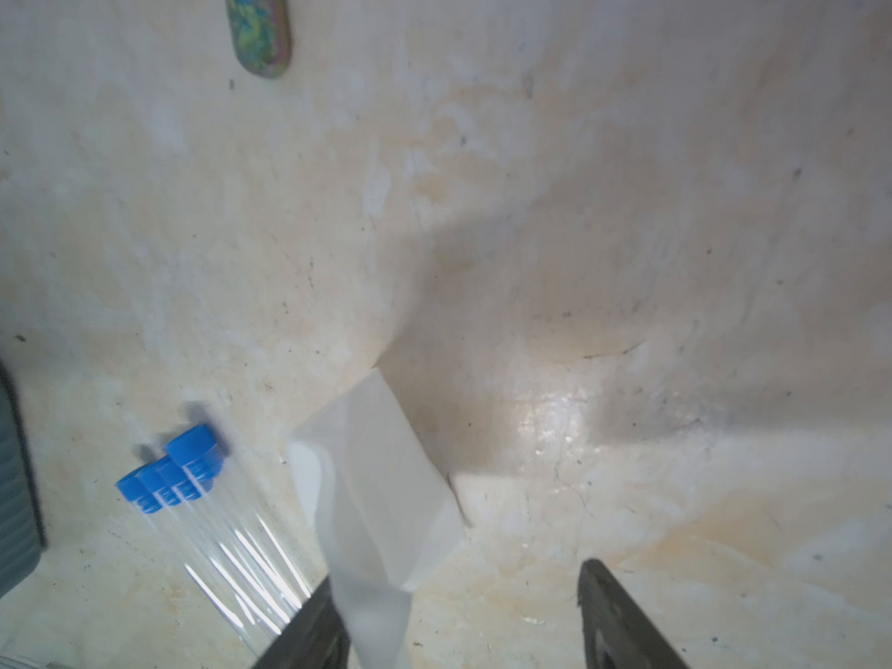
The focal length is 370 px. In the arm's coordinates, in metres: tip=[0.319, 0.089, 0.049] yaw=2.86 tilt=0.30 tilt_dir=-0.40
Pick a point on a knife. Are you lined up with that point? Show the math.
Knife: pixel (261, 33)
Spot straight below the gripper: (505, 466)
Offset right in the image ≈ -0.065 m
Offset up in the image ≈ 0.114 m
Image right, in the arm's axes = (cos(yaw), sin(yaw)) = (cos(2.86), sin(2.86)) = (-0.961, 0.278)
Image up, in the arm's axes = (-sin(yaw), cos(yaw)) = (-0.278, -0.961)
Move = offset right × image right + offset up × image up = -0.065 × (-0.961, 0.278) + 0.114 × (-0.278, -0.961) = (0.031, -0.128) m
Target = tip + move = (0.319, 0.089) + (0.031, -0.128) = (0.350, -0.039) m
Length of the move = √(0.031² + (-0.128)²) = 0.132 m
Lined up (within 0.02 m)? 0.132 ≥ 0.02, so no
